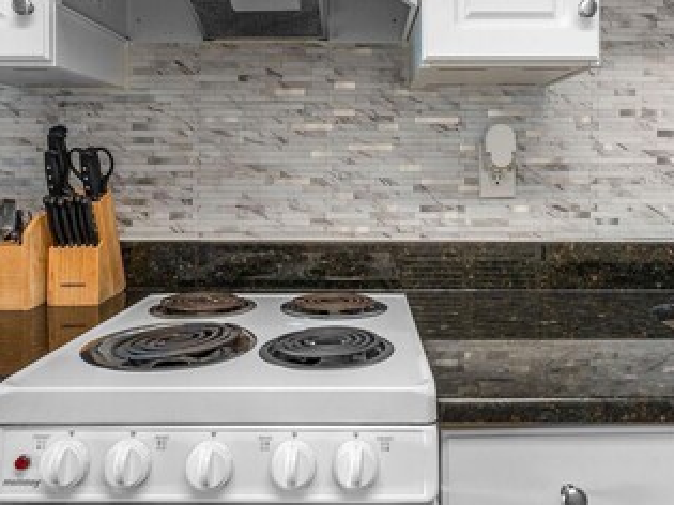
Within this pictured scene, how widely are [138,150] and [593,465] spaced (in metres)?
1.17

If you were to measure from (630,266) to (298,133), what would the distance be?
811mm

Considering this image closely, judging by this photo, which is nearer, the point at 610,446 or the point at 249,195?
the point at 610,446

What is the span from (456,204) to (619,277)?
1.32ft

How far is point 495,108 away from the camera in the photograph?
5.28 feet

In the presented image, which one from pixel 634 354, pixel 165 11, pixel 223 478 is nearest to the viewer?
pixel 223 478

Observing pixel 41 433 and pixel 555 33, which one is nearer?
pixel 41 433

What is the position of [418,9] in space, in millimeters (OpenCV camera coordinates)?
(149, -446, 1278)

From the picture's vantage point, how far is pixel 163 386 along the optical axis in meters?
0.96

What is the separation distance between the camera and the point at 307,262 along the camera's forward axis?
5.40 feet

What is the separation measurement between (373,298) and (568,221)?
0.50 meters

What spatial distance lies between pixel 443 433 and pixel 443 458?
0.11ft

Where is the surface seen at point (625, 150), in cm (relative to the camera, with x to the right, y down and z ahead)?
(66, -23, 161)

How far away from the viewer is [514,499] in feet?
3.17

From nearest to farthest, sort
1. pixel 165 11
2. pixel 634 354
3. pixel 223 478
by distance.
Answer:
pixel 223 478, pixel 634 354, pixel 165 11

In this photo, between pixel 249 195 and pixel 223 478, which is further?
pixel 249 195

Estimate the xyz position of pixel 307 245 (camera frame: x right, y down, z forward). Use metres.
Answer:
(-0.07, -0.02, 1.64)

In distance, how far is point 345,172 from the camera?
1.64 metres

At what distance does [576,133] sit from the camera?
1.61m

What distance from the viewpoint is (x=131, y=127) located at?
64.7 inches

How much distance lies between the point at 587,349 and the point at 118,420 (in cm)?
70

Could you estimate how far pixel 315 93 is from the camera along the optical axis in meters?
1.62

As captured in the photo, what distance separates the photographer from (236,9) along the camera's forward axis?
1409 millimetres
